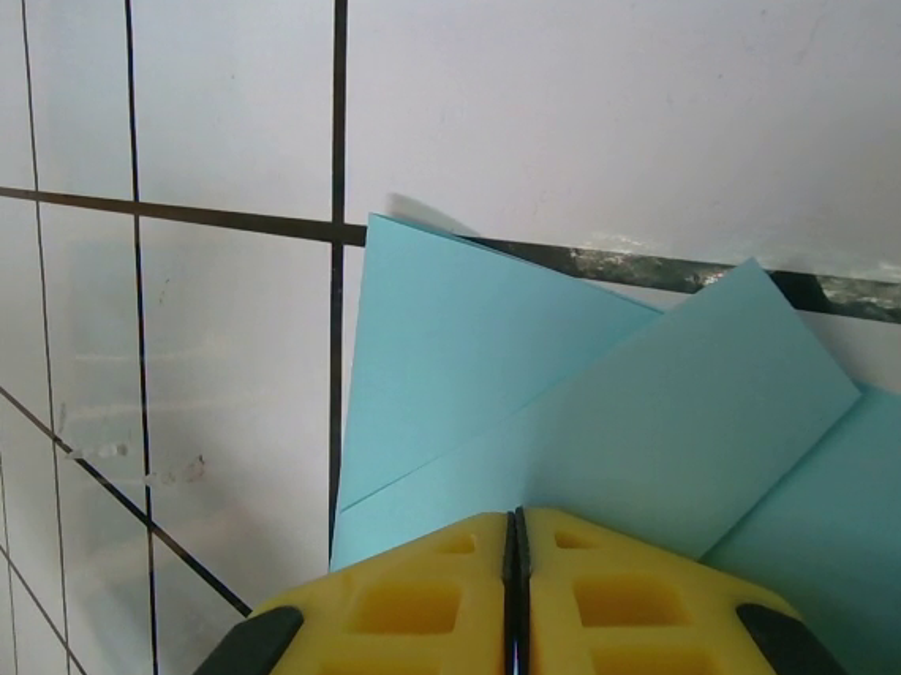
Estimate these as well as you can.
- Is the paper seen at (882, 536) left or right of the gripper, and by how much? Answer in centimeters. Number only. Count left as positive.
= -3.7
